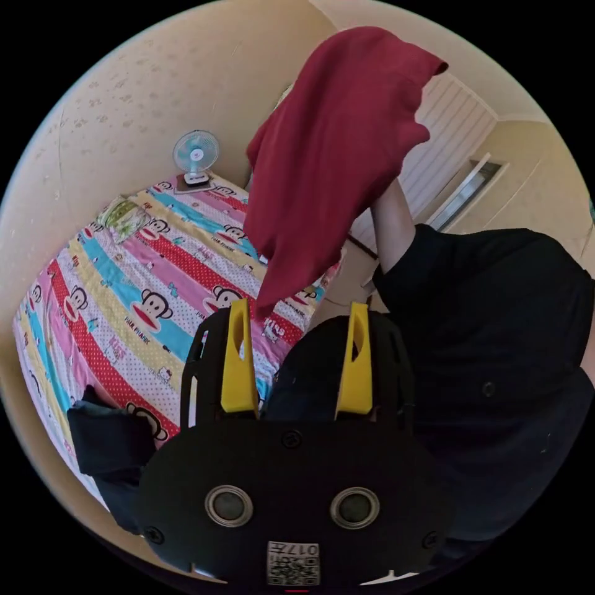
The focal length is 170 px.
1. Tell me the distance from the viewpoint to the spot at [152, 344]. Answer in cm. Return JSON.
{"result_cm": 58.9}
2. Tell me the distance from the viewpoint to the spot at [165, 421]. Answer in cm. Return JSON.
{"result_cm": 46.7}
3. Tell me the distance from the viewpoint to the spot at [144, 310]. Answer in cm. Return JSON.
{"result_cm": 63.3}
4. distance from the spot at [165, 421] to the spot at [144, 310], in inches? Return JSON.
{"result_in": 20.1}
